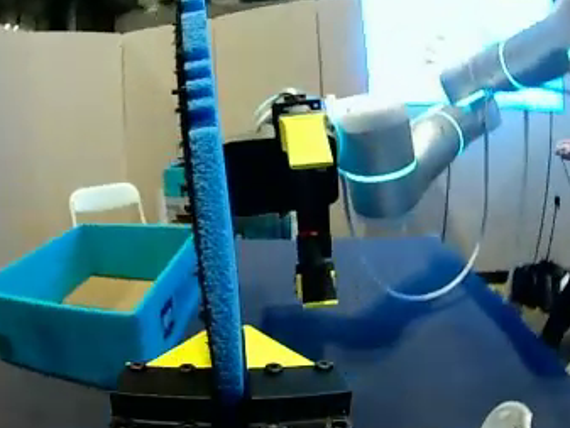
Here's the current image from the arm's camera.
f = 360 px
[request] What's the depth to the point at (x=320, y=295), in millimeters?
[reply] The depth is 227 mm.
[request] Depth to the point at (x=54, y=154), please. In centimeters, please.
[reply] About 212.4 cm from the camera.
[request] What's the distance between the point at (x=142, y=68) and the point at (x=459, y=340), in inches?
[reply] Roughly 108.9 in.
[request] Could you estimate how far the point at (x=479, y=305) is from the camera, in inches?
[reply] I'd say 25.5 in.
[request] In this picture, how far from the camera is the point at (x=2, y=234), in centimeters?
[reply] It's about 170.9 cm away.
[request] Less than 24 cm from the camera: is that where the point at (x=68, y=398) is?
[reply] no
